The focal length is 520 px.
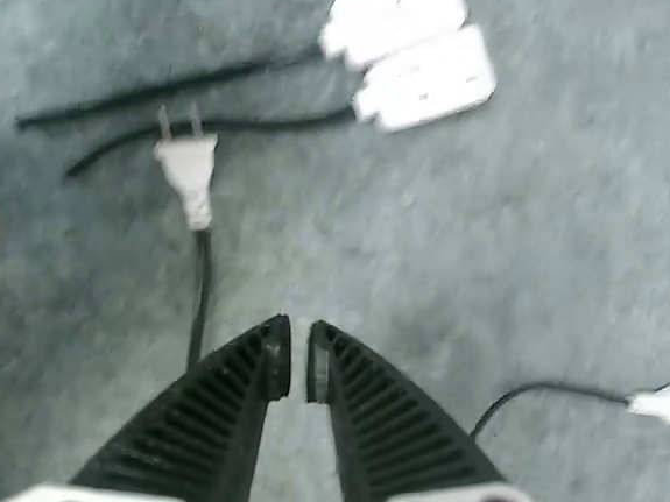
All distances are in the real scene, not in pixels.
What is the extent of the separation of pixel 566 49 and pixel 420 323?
14.6cm

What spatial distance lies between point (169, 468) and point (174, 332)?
6.55 inches

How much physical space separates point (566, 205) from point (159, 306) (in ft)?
0.661

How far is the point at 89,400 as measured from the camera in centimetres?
24.2

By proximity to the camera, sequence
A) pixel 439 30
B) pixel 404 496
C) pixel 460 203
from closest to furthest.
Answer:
pixel 404 496 < pixel 439 30 < pixel 460 203

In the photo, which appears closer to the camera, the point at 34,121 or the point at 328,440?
the point at 34,121

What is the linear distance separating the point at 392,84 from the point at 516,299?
0.410ft

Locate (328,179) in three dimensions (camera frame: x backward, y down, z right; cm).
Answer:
(-23.9, -3.2, -0.3)

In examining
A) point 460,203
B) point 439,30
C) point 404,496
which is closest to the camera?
point 404,496

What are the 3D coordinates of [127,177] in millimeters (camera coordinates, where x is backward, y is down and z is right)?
(-226, -31, -89)

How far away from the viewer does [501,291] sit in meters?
0.263

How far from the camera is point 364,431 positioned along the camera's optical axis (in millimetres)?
95

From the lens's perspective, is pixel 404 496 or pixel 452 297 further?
pixel 452 297

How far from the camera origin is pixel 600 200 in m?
0.263

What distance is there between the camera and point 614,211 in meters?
0.266

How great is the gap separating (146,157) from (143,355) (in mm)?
90

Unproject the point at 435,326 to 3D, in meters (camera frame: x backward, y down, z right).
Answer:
(-0.261, 0.038, 0.050)

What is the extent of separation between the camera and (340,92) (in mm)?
233

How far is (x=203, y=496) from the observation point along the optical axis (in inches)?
3.10

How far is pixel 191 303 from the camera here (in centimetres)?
24.0

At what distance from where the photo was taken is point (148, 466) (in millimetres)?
82

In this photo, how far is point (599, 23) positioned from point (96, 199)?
0.242 meters

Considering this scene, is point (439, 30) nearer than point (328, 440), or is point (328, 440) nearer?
point (439, 30)
